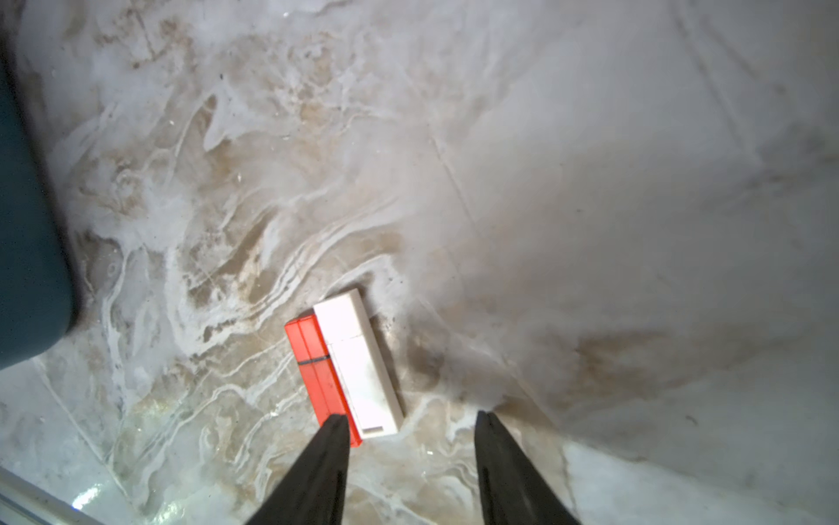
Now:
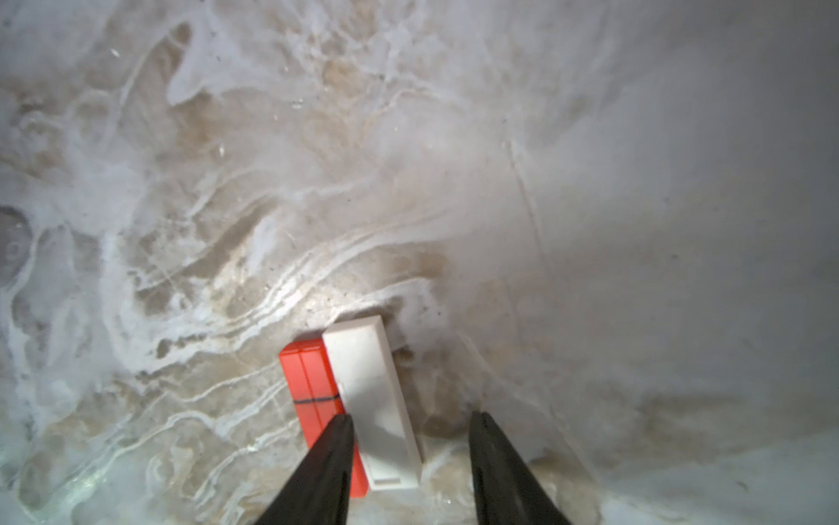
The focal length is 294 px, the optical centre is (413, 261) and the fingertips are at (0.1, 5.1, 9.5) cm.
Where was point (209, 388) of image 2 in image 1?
[240, 364]
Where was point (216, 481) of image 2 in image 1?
[249, 446]
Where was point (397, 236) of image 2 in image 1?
[363, 223]
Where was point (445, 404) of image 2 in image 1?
[416, 361]
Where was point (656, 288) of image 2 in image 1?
[569, 239]
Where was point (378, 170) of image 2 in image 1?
[344, 175]
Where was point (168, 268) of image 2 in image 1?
[208, 270]
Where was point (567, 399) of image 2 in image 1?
[515, 347]
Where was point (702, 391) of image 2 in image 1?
[630, 328]
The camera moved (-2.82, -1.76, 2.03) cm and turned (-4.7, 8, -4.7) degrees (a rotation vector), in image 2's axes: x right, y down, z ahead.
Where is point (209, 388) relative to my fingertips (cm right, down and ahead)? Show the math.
In image 1: (240, 364)
Lens distortion: small
Without the rotation = (240, 364) rotated by (4.7, -8, 4.7) degrees = (177, 329)
Parallax in y = 329 - 388 = -59 px
Pixels from centre = 329 - 261 = 68 px
Depth = (focal length * move down - pixels from centre * move ahead) / parallax = (294 * (-1.76) - 68 * 2.03) / (-59) = (-517.44 - 138.04) / (-59) = -655.48 / (-59) = 11.1 cm
Right of the camera ≈ -7.7 cm
Down from the camera ≈ 4.5 cm
From the fingertips = (right, down, depth) - fingertips = (-7.7, 4.5, 11.1) - (0.1, 5.1, 9.5) = (-7.8, -0.6, 1.6) cm
Between the fingers? no
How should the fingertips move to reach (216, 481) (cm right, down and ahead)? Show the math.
In image 1: (249, 446)
Lens distortion: small
Without the rotation = (249, 446) rotated by (4.7, -8, 4.7) degrees = (185, 413)
Parallax in y = 413 - 481 = -68 px
Pixels from centre = 413 - 261 = 152 px
Depth = (focal length * move down - pixels from centre * move ahead) / parallax = (294 * (-1.76) - 152 * 2.03) / (-68) = (-517.44 - 308.56) / (-68) = -826 / (-68) = 12.1 cm
Right of the camera ≈ -8.1 cm
Down from the camera ≈ 8.5 cm
From the fingertips = (right, down, depth) - fingertips = (-8.1, 8.5, 12.1) - (0.1, 5.1, 9.5) = (-8.2, 3.4, 2.6) cm
Between the fingers? no
